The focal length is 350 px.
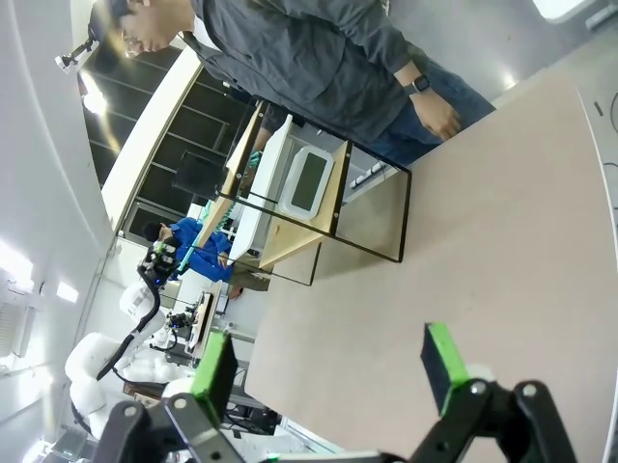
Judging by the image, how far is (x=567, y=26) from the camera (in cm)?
120.3

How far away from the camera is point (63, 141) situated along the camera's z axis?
90.39 inches

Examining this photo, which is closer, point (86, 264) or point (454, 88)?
point (454, 88)

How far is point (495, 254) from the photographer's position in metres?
0.437

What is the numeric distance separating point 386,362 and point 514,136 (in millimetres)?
434

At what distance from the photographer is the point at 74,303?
4054 mm

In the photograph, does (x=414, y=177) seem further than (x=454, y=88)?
No

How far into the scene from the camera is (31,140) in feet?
5.873

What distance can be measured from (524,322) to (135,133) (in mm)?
5485

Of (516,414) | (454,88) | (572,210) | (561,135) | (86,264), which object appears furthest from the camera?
(86,264)

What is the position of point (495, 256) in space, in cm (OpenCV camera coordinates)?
(26.0, 2.5, 43.6)

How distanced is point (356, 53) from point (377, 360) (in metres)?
0.642

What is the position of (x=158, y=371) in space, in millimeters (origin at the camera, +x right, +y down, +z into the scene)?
(-1067, 947, 2175)

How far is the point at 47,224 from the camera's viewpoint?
8.419 ft

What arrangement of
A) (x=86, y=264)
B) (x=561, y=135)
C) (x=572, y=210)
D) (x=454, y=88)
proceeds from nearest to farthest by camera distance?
1. (x=572, y=210)
2. (x=561, y=135)
3. (x=454, y=88)
4. (x=86, y=264)

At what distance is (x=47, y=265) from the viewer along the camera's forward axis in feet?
9.214

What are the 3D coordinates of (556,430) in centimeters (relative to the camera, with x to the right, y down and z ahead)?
(6.7, 5.3, 6.6)

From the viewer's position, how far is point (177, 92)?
4965mm

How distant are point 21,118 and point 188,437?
246.9 cm

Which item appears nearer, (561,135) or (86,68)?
(561,135)

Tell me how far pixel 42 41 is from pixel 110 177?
3.444 meters

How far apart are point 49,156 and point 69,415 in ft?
14.500

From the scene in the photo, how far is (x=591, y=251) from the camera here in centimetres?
29.9
